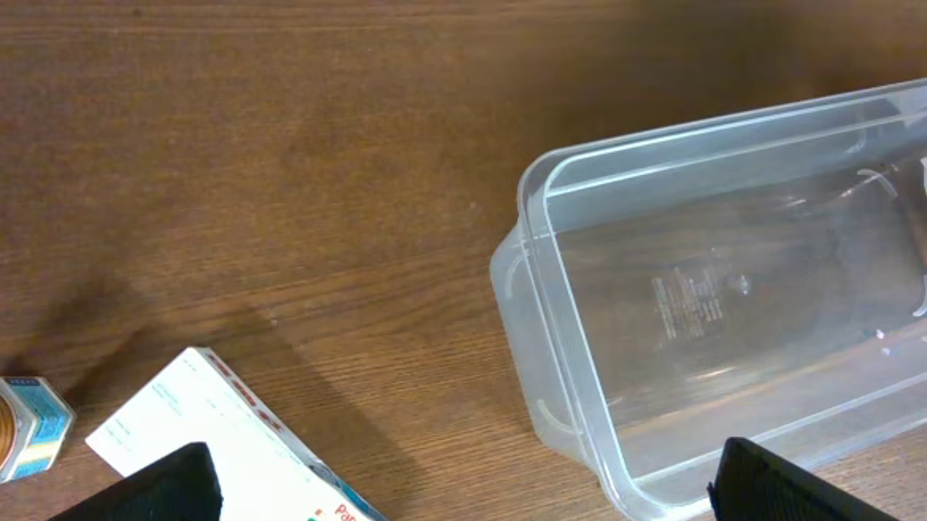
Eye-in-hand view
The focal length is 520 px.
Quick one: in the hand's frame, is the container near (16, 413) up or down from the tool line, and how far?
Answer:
4.9 cm down
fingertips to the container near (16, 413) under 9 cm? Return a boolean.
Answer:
false
